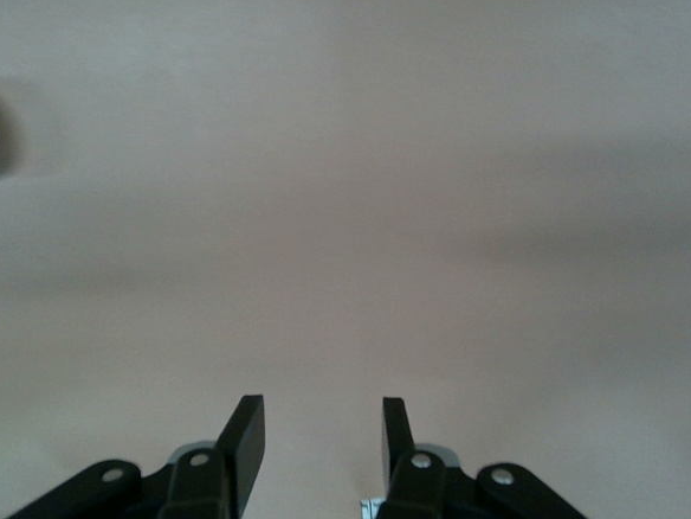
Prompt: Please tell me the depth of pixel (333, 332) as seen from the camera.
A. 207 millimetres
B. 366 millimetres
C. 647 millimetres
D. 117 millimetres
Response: C

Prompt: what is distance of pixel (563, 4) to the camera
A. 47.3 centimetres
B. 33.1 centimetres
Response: A

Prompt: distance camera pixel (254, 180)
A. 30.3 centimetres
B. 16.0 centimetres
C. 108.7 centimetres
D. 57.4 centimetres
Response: D

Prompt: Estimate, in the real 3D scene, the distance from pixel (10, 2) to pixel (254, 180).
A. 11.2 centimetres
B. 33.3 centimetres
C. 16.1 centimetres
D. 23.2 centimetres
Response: B

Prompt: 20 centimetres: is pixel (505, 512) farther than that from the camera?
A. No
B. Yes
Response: A

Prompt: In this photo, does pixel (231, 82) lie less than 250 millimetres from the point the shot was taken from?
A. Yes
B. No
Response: B

